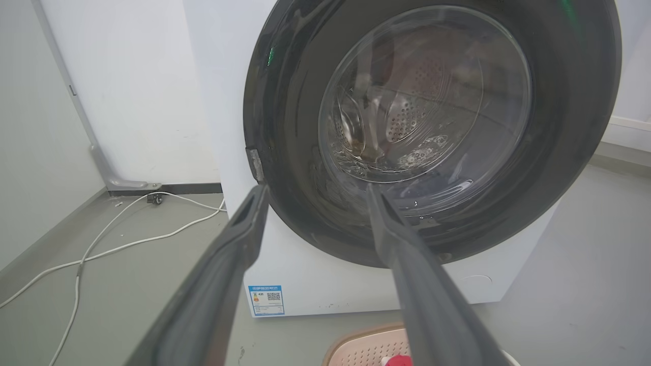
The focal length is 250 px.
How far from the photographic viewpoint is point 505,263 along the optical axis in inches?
21.10

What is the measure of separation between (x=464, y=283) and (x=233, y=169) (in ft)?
1.834

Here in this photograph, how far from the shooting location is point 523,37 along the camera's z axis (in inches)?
11.39

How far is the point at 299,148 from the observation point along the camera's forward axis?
0.354 metres

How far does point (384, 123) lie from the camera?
0.408 m

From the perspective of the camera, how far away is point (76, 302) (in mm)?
657

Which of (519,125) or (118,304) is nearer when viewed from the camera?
(519,125)

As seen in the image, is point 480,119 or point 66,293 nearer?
point 480,119

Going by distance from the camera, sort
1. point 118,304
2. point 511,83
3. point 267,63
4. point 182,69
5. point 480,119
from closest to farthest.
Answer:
1. point 267,63
2. point 511,83
3. point 480,119
4. point 118,304
5. point 182,69

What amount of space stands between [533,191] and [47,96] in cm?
134.1

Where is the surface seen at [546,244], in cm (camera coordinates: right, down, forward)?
(74.3, 23.1, 79.7)

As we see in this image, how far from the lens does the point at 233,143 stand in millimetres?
357

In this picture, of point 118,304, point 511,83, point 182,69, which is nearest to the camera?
point 511,83

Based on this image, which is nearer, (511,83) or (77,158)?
(511,83)

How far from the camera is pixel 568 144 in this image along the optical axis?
0.341 metres

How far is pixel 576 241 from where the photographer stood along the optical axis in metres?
0.800

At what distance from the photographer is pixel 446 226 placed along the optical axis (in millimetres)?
426

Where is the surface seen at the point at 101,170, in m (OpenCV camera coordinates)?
(-0.921, -0.021, 1.002)

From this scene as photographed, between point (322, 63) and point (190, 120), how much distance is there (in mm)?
833

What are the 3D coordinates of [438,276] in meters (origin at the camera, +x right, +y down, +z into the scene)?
(0.028, 0.025, 0.061)

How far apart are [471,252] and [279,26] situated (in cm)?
46.2

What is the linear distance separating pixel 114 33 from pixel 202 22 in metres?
0.779

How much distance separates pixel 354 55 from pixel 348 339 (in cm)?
45.2
